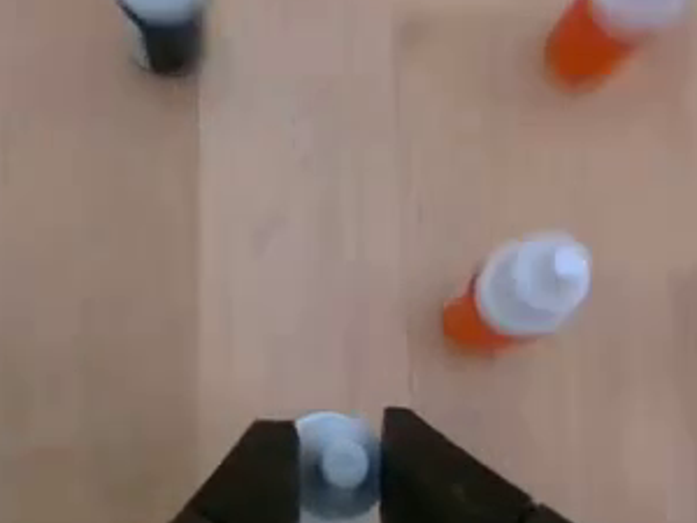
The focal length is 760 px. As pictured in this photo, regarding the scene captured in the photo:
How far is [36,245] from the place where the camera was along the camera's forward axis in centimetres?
16.6

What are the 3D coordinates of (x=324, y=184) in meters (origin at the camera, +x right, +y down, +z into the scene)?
(-0.006, -0.018, 0.180)

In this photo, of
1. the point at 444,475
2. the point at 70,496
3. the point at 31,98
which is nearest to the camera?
the point at 444,475

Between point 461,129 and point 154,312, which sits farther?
point 461,129

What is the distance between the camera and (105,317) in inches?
6.45

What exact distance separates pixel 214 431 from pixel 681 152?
0.433 ft

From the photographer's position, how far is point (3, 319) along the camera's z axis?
0.525 ft

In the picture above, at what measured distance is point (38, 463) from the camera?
0.153 metres

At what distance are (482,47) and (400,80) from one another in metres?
0.023

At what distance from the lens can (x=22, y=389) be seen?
157mm

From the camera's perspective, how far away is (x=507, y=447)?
0.170 metres

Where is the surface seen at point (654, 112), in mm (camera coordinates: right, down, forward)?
(75, -36, 198)

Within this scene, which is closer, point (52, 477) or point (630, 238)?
point (52, 477)

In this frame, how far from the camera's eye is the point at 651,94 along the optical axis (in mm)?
200

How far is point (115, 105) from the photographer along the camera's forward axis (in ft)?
0.583

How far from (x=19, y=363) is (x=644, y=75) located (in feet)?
0.547

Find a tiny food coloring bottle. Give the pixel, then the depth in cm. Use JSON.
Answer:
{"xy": [333, 466], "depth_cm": 10.1}

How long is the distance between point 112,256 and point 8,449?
0.158 feet
